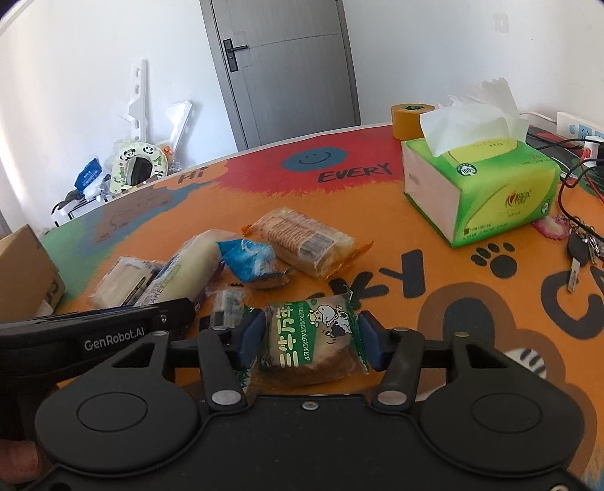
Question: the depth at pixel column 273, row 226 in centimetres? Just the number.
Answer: 22.3

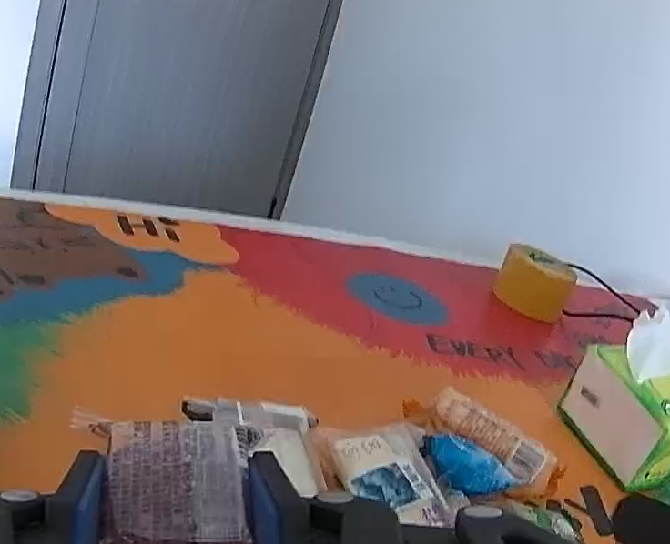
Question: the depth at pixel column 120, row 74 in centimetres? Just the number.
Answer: 179.8

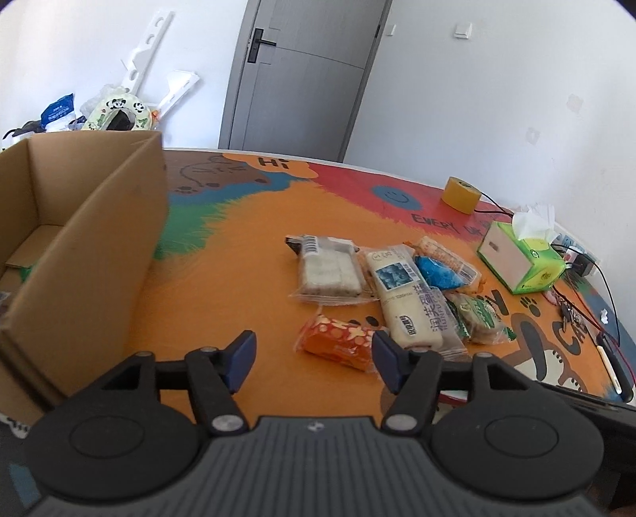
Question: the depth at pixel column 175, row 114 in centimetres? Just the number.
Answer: 147.4

